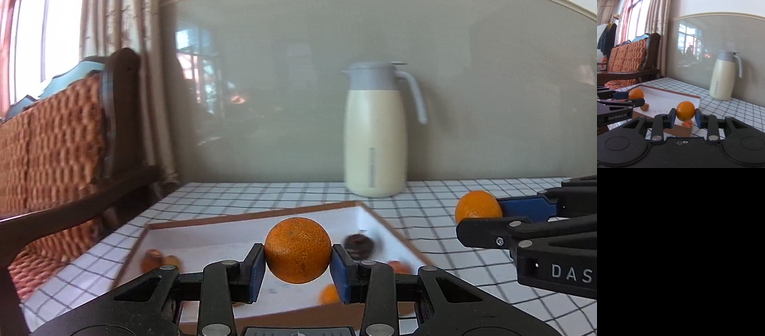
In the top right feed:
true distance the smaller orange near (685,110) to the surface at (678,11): 37.1 in
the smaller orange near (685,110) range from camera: 5.2 in
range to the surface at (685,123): 11.1 in
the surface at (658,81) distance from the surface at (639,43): 18.4 in
